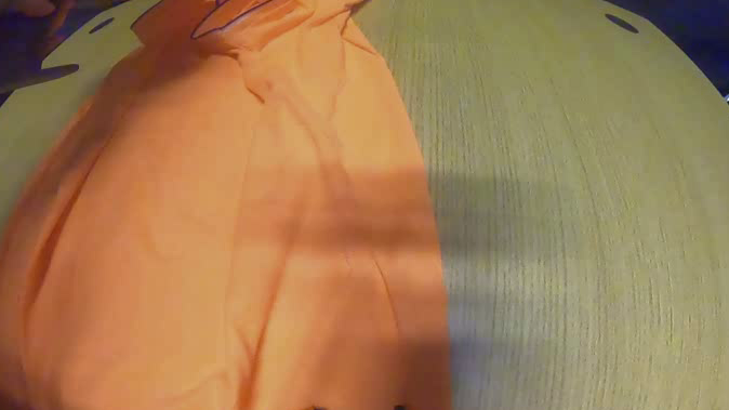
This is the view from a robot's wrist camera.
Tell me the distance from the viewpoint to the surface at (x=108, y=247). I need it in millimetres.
153 mm
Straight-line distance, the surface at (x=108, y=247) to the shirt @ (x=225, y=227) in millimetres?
75 mm
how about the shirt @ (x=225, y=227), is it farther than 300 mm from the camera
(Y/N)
N
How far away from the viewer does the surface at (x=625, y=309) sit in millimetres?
136 mm
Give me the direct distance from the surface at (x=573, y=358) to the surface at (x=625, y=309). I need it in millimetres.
45 mm
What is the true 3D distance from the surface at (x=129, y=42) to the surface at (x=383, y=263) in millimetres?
417 mm
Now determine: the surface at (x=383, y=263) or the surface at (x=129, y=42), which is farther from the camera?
The surface at (x=129, y=42)
